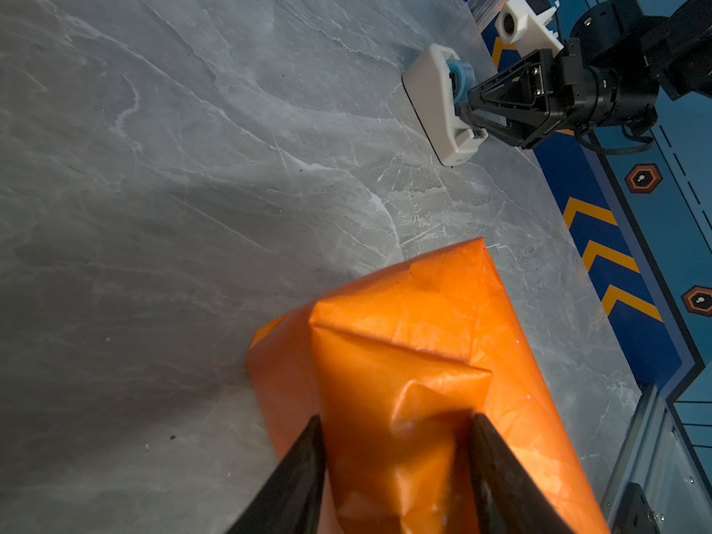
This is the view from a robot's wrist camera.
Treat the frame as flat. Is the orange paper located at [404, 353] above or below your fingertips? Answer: above
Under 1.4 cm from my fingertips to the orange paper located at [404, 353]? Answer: no
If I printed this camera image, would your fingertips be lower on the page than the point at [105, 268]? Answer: yes
